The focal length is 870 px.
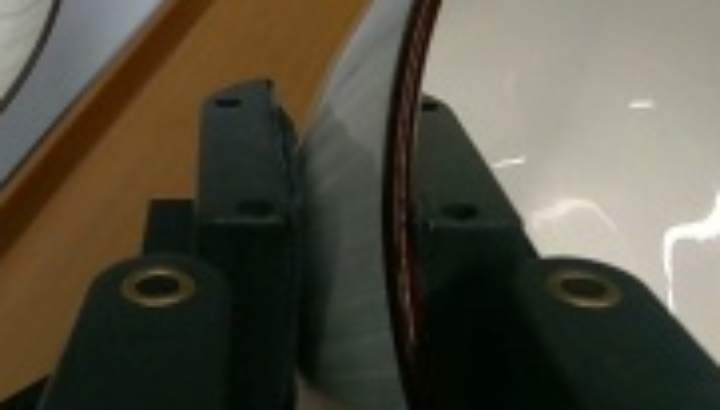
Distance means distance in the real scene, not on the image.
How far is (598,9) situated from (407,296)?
100 mm

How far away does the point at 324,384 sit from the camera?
0.090 metres

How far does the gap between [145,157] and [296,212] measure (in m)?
0.145

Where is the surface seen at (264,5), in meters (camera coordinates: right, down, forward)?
(-0.029, -0.059, 0.254)

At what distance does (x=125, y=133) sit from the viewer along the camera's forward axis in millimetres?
228

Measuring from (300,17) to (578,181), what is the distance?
0.113 m

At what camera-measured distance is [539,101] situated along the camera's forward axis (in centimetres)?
16.8

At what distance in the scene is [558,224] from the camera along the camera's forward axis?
0.174m

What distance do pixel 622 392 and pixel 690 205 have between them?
0.123m

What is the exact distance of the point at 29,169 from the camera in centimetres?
20.7

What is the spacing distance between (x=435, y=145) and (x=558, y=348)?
3.5 centimetres

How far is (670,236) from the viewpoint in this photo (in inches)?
7.02

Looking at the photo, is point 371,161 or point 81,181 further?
point 81,181

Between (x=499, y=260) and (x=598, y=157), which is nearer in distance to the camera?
(x=499, y=260)

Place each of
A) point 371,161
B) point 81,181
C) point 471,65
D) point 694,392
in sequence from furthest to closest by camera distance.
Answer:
point 81,181
point 471,65
point 371,161
point 694,392

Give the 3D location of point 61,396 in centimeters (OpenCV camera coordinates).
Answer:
(-2.2, 1.4, 6.1)

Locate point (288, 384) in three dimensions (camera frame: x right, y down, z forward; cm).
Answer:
(-0.7, 1.7, 8.4)

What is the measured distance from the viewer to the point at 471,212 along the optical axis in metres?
0.087

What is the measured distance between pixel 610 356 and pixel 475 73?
98 mm

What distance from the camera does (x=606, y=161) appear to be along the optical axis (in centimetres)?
17.5

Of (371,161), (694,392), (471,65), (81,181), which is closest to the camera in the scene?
(694,392)

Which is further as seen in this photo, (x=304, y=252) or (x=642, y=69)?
(x=642, y=69)

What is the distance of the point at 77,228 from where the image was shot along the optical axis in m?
0.216
